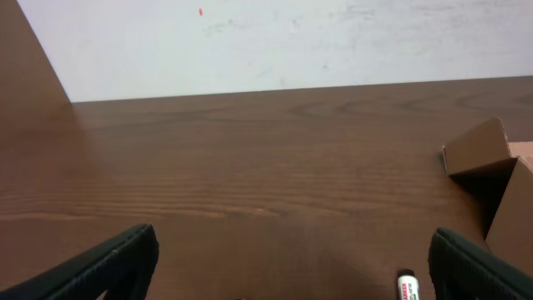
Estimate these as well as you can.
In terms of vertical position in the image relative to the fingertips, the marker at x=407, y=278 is further down.
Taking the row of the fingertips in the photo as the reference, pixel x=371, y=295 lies below it.
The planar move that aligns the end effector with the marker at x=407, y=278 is 9.7 cm right and 13.7 cm down.
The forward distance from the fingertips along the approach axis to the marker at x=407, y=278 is 9.3 cm.
